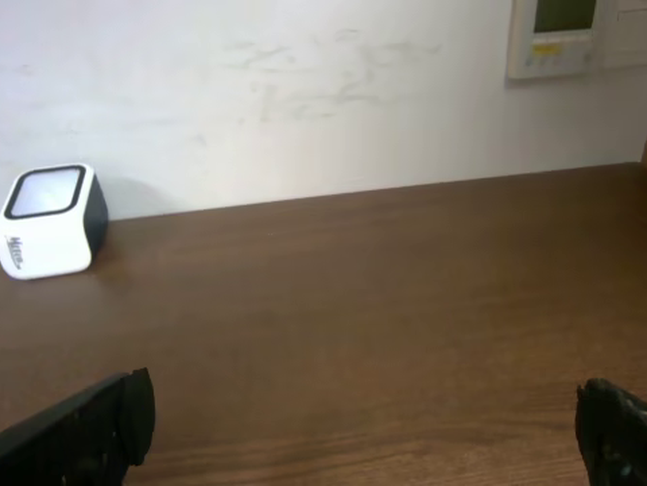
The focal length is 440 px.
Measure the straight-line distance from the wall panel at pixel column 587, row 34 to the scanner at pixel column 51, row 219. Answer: 69.1 cm
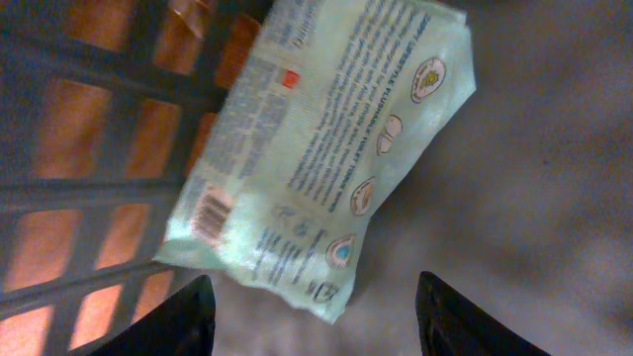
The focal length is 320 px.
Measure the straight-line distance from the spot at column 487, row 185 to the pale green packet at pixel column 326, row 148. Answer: 5.6 cm
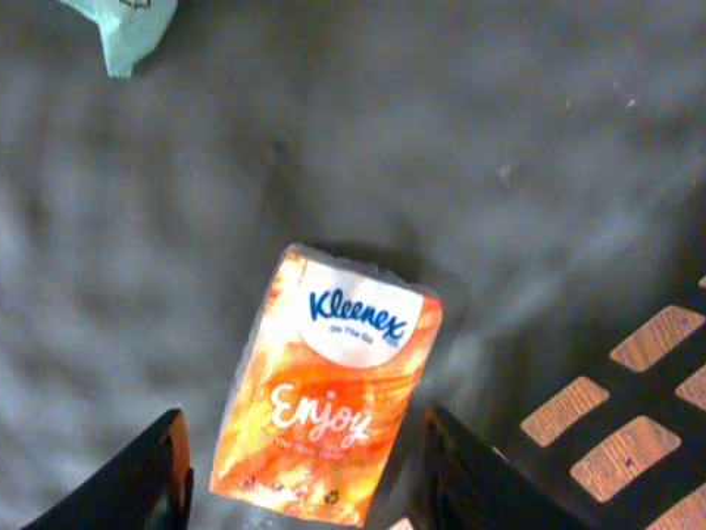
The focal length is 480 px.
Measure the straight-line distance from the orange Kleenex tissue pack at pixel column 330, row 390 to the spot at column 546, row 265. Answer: 8.8 cm
